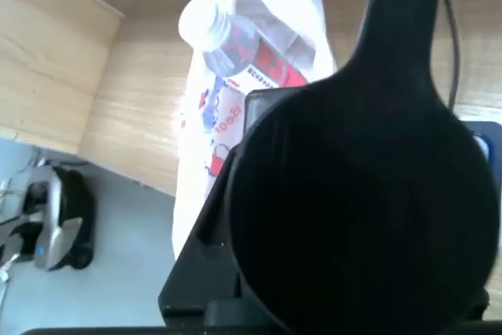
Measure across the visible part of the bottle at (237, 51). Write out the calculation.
Actual size ≈ 5.2 cm
Edge pixels: (215, 73), (258, 32)
Size in the image = √((258 - 215)² + (73 - 32)²) = 59 px
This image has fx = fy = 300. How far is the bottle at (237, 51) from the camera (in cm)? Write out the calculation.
Distance from the camera = focal length × actual size / size in the image = 300 × 5.2 / 59 = 26.4 cm
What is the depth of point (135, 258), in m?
1.507
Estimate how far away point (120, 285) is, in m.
1.532
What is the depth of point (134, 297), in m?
1.468
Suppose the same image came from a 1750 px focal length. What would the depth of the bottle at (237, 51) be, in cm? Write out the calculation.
Distance from the camera = focal length × actual size / size in the image = 1750 × 5.2 / 59 = 154.2 cm
